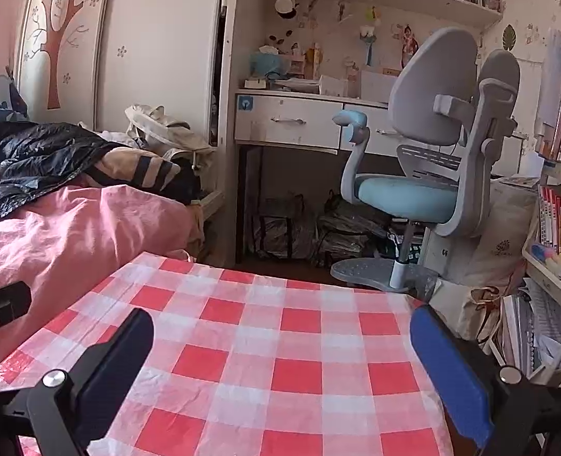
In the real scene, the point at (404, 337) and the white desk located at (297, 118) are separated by 95 cm, point to point.
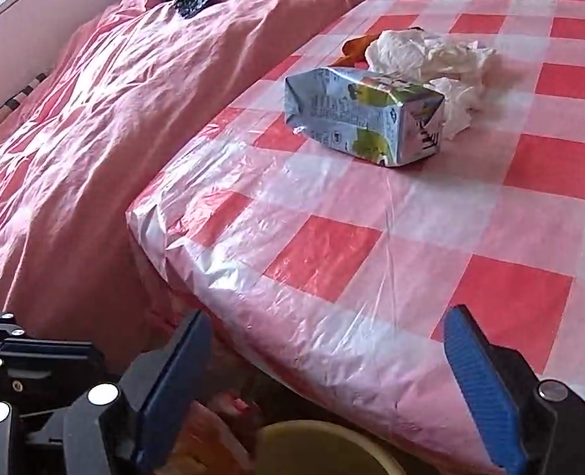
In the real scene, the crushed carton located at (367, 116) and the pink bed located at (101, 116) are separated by 37 cm, point to point.
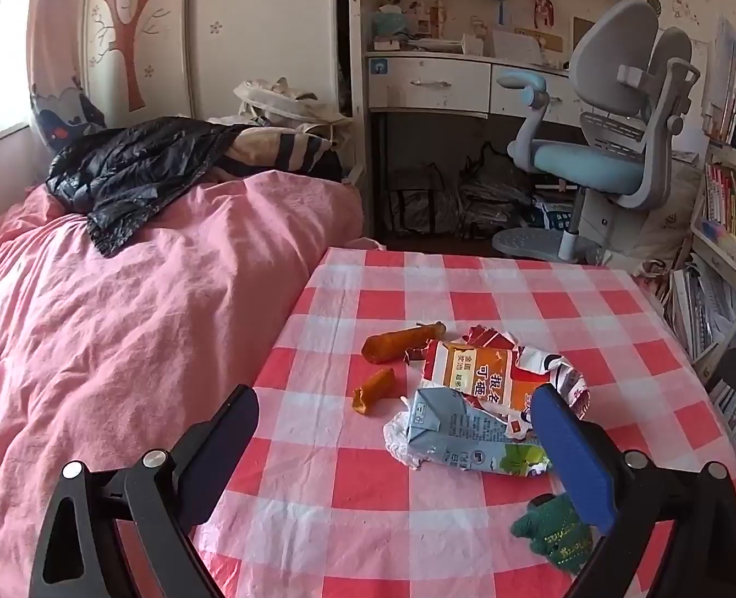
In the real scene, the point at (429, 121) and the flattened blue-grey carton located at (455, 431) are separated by 158 cm, point to point.
